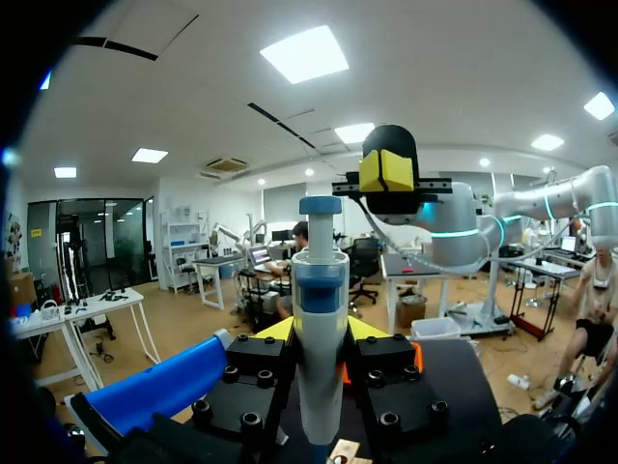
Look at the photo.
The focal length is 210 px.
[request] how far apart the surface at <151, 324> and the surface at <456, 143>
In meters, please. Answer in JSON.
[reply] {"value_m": 5.8}
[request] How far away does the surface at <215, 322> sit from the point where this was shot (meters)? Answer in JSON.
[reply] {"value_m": 2.4}
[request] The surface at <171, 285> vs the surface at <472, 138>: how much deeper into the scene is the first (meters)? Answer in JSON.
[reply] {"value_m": 1.3}
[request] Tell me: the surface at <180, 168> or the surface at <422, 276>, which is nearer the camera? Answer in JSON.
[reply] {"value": "surface at <422, 276>"}
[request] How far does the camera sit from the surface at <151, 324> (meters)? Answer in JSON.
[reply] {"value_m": 2.0}
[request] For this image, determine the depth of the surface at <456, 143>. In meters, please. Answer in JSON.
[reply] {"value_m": 2.8}
